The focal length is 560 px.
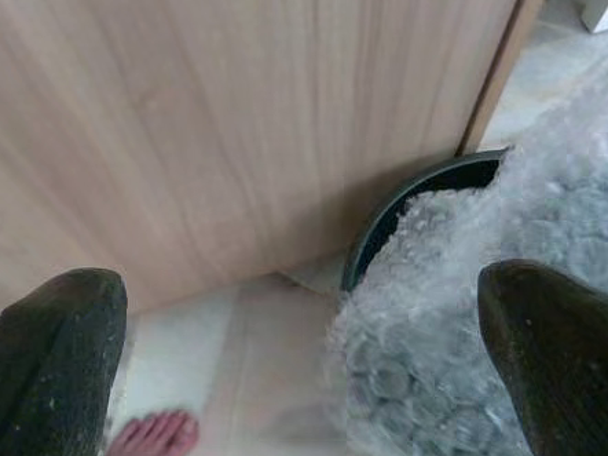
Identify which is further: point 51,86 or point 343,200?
point 343,200

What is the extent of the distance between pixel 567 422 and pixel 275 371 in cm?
61.2

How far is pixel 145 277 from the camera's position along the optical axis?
1.807ft

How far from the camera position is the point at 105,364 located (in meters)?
0.09

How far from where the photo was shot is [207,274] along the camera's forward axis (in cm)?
60.6

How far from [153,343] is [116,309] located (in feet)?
2.02

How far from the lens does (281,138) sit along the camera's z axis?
41.0cm

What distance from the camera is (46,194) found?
1.215 feet

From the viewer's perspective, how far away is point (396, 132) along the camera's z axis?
0.46 metres

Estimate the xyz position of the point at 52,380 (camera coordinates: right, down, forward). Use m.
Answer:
(-0.030, 0.018, 0.065)

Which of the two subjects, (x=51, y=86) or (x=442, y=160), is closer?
(x=51, y=86)

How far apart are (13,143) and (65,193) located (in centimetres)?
6.7

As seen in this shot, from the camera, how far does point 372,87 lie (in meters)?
0.39

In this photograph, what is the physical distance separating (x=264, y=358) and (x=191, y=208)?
282 mm

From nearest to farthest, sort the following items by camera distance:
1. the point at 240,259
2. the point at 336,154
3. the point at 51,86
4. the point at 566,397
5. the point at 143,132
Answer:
the point at 566,397 < the point at 51,86 < the point at 143,132 < the point at 336,154 < the point at 240,259

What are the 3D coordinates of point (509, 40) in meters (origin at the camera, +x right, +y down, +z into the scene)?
(0.141, -0.129, 0.396)

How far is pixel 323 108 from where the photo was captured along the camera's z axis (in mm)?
396
